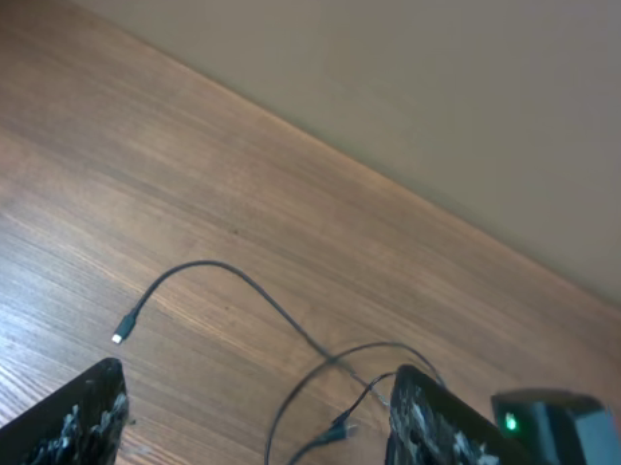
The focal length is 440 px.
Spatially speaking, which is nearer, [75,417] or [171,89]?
[75,417]

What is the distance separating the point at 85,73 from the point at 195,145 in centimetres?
19.7

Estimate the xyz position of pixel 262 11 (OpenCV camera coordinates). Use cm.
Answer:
(-6.9, -31.0, 60.1)

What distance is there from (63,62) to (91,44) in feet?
0.199

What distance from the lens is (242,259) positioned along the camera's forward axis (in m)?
0.543

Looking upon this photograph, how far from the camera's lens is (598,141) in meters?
0.602

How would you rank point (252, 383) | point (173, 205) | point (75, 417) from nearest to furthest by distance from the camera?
1. point (75, 417)
2. point (252, 383)
3. point (173, 205)

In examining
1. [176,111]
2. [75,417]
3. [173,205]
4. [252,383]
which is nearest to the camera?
[75,417]

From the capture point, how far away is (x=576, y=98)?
1.875 feet

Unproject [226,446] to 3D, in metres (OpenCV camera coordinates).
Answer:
(-0.084, 0.212, 0.423)

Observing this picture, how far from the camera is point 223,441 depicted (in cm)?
42.5

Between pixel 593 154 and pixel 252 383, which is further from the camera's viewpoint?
pixel 593 154

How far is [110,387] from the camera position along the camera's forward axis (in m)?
0.083

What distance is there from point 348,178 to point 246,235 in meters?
0.214

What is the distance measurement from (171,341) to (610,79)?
588 mm

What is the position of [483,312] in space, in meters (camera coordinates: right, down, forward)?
(0.248, 0.116, 0.657)

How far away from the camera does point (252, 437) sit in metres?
0.438

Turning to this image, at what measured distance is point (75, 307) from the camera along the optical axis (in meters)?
0.432

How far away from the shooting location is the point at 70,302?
432 millimetres

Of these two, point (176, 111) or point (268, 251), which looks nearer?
point (268, 251)

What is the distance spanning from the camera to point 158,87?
64.2cm

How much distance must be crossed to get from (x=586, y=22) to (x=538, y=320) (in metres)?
0.413
